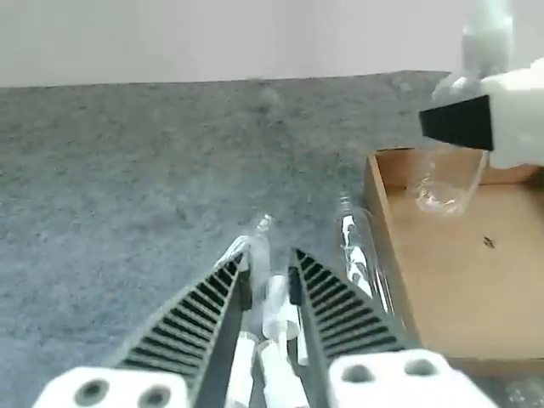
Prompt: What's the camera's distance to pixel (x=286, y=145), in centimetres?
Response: Estimated at 36.1cm.

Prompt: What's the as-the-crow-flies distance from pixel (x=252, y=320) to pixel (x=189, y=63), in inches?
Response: Close to 11.7in.

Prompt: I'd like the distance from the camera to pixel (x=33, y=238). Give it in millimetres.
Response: Close to 304mm.

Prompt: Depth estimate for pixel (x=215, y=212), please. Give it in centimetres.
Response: Close to 31.2cm.

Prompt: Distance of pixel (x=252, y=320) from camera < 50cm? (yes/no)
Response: yes

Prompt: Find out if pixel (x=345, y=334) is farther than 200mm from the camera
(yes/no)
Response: no

